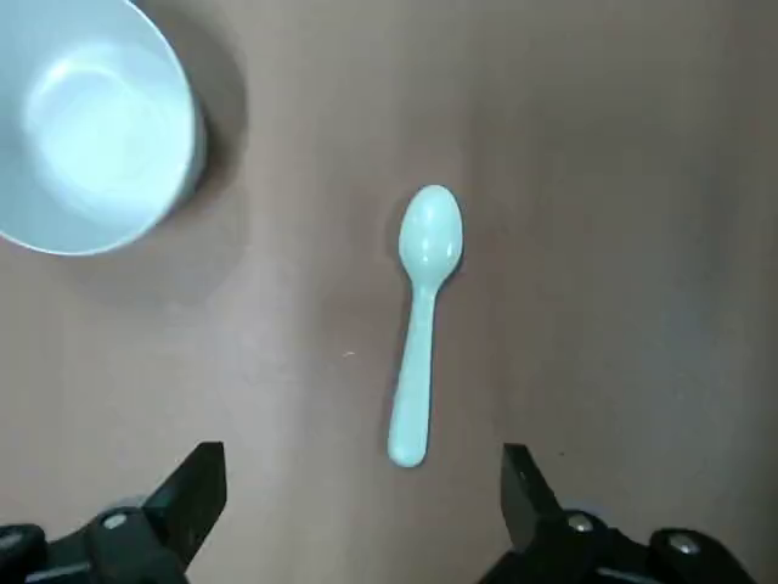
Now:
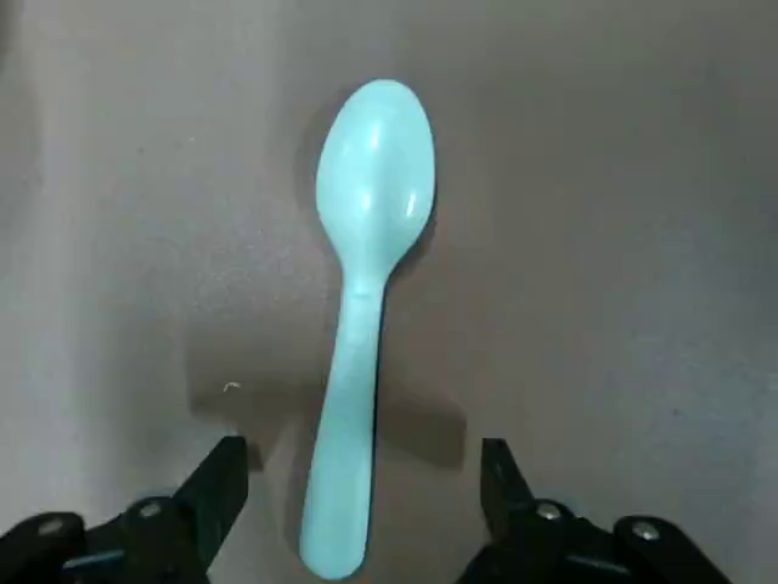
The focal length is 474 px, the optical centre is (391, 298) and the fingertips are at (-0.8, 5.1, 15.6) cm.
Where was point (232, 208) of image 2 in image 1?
[350, 254]
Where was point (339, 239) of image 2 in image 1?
[411, 268]
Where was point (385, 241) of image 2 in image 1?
[436, 268]
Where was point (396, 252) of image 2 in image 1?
[443, 275]
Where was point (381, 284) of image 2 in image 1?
[434, 294]
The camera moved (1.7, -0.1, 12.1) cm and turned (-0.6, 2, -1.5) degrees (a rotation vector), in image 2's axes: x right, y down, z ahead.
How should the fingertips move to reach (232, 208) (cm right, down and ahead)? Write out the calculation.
In image 1: (350, 254)
Lens distortion: small
Without the rotation = (350, 254) rotated by (0.6, -2, 1.5) degrees = (334, 248)
Disparity in x = 334 - 232 = 102 px
Pixels from centre = 334 - 391 = -57 px
Depth = (focal length * move right - pixels from centre * move ahead) / disparity = (474 * 1.7 - (-57) * 12.1) / 102 = (805.8 - (-689.7)) / 102 = 1495.5 / 102 = 14.7 cm
Right of the camera = (x - centre x) * depth / focal length = (232 - 391) * 14.7 / 474 = -4.9 cm
Down from the camera = (y - centre y) * depth / focal length = (208 - 298) * 14.7 / 474 = -2.8 cm
Offset = (right, down, depth) - fingertips = (-4.9, -2.8, 14.7) - (-0.8, 5.1, 15.6) = (-4.1, -7.9, -0.9) cm
Would closing now pinch that exact spot? no
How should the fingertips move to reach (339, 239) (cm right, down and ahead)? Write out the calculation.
In image 1: (411, 268)
Lens distortion: small
Without the rotation = (411, 268) rotated by (0.6, -2, 1.5) degrees = (395, 263)
Disparity in x = 395 - 339 = 56 px
Pixels from centre = 395 - 391 = 4 px
Depth = (focal length * move right - pixels from centre * move ahead) / disparity = (474 * 1.7 - 4 * 12.1) / 56 = (805.8 - 48.4) / 56 = 757.4 / 56 = 13.5 cm
Right of the camera = (x - centre x) * depth / focal length = (339 - 391) * 13.5 / 474 = -1.5 cm
Down from the camera = (y - centre y) * depth / focal length = (239 - 298) * 13.5 / 474 = -1.7 cm
Offset = (right, down, depth) - fingertips = (-1.5, -1.7, 13.5) - (-0.8, 5.1, 15.6) = (-0.7, -6.8, -2.1) cm
Would closing now pinch that exact spot? no
